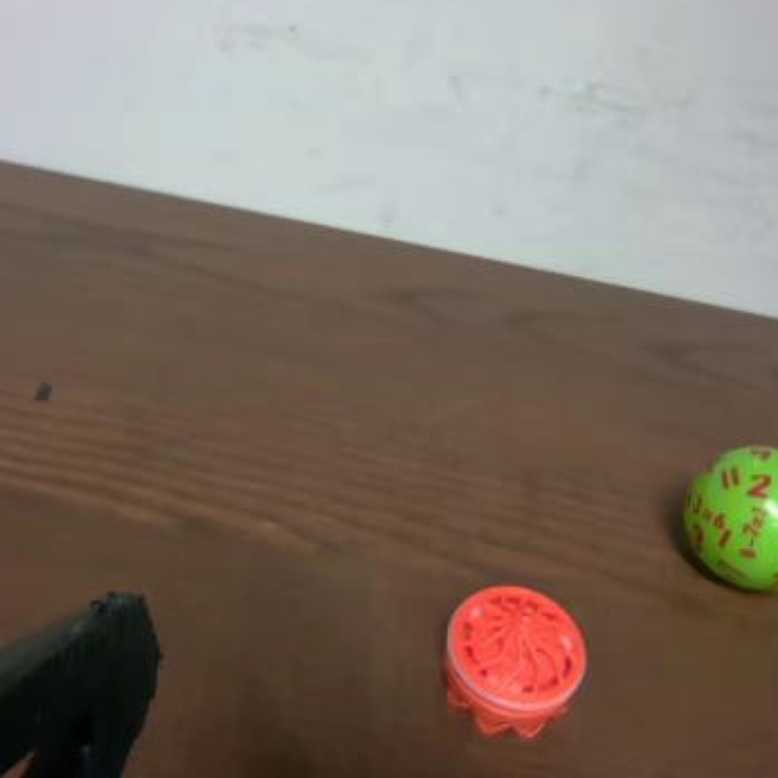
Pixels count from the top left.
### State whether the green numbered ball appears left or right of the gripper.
right

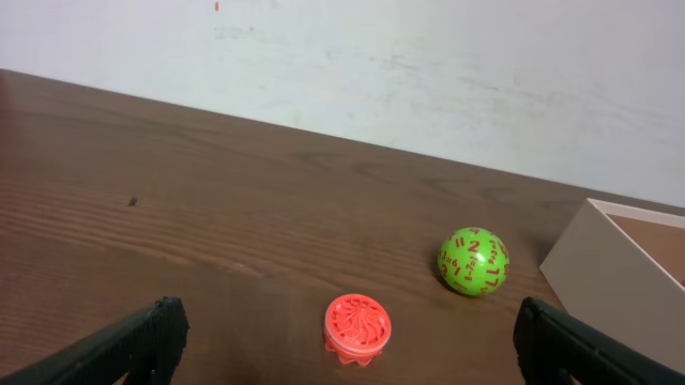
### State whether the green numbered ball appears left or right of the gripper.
right

